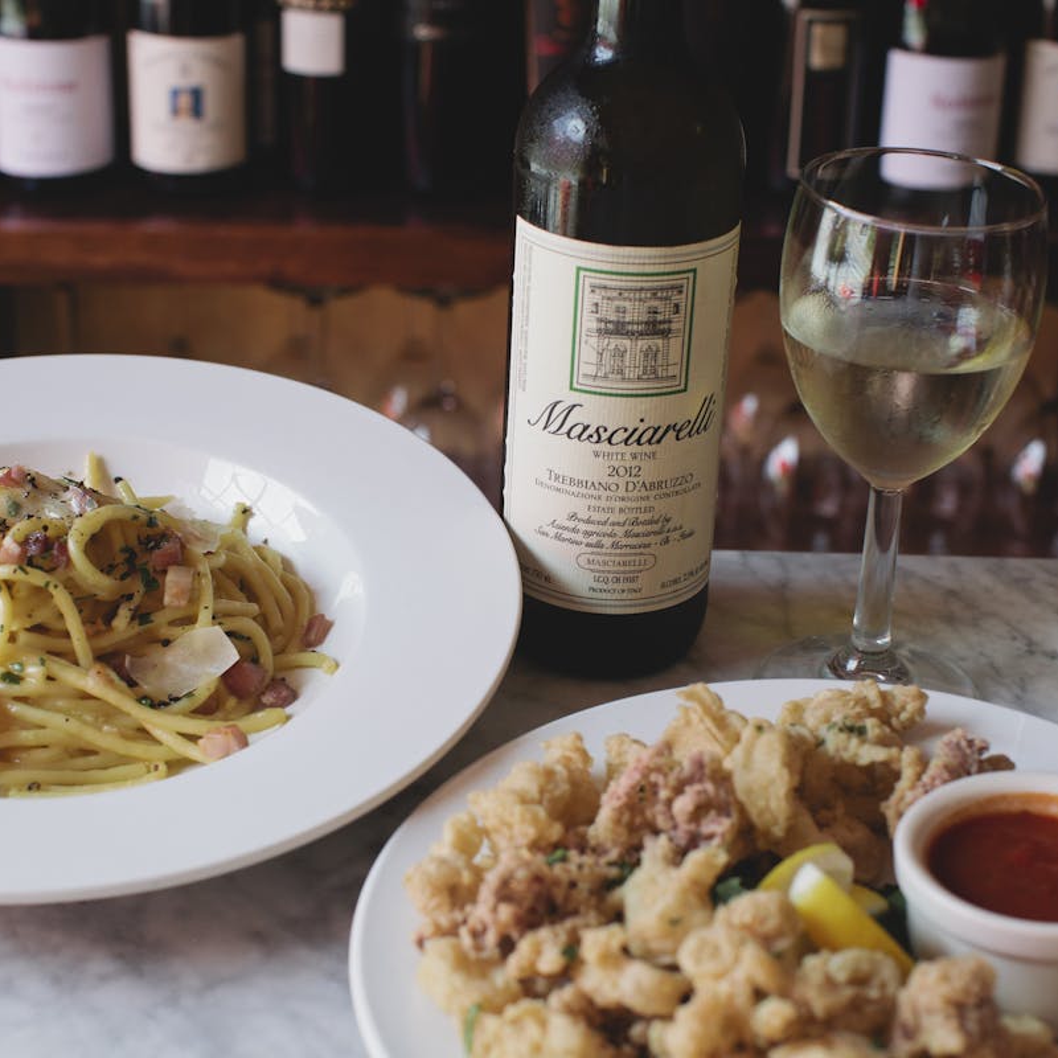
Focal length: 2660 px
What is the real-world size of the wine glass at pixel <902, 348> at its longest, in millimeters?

I'd say 169 mm.

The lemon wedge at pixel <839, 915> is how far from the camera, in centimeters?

Around 72.0 cm.

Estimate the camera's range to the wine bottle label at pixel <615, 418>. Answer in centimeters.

I'd say 87.2 cm.

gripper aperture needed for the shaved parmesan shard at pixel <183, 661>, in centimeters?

It measures about 1.8 cm.

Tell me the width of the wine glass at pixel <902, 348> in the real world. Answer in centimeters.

Something like 7.7 cm.

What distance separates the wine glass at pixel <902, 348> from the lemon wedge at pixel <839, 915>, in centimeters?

Estimated: 21.1 cm.

